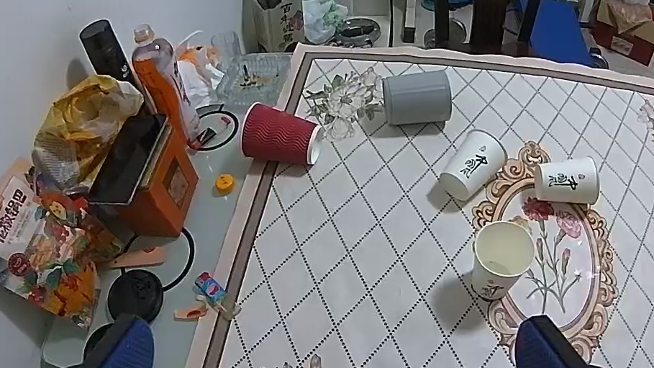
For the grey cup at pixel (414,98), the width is 10.8 cm.
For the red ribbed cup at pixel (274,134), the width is 7.4 cm.
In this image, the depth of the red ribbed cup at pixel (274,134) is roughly 65.5 cm.
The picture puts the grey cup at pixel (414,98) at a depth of 67.7 cm.
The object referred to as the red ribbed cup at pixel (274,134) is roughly 12.1 cm long.
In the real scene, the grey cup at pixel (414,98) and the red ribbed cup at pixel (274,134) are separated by 22.4 cm, point to point.
